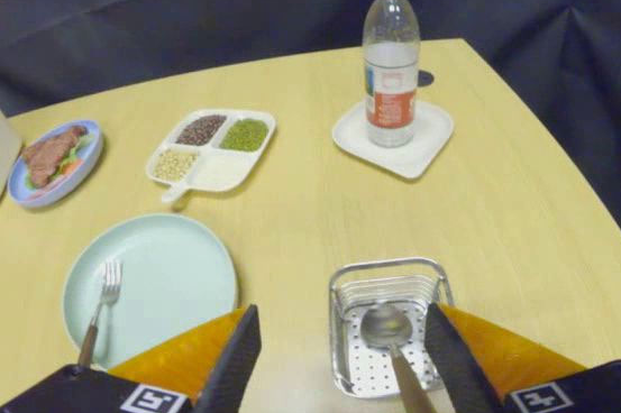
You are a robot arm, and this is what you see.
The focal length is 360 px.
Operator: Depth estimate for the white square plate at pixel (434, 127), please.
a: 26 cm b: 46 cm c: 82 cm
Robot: b
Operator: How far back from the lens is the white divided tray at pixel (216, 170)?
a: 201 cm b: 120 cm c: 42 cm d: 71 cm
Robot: c
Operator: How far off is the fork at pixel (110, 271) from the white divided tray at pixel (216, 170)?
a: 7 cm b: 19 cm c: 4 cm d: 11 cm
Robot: b
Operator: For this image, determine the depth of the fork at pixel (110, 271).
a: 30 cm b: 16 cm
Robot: a
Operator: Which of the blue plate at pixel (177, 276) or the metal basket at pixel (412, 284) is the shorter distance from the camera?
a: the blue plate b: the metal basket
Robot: b
